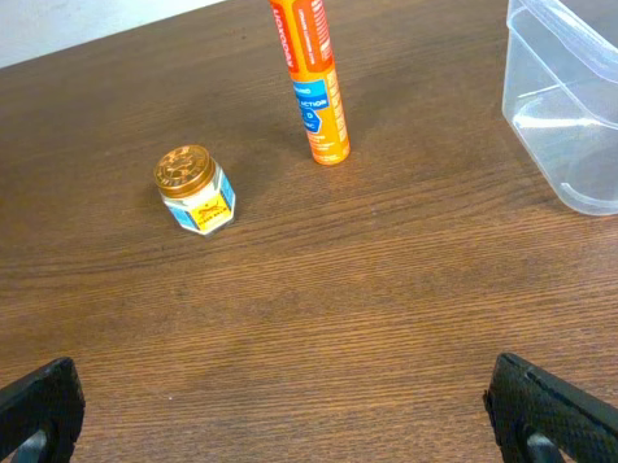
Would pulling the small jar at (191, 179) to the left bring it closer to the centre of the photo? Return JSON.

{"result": "no"}

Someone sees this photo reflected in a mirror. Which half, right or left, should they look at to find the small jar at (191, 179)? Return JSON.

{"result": "right"}

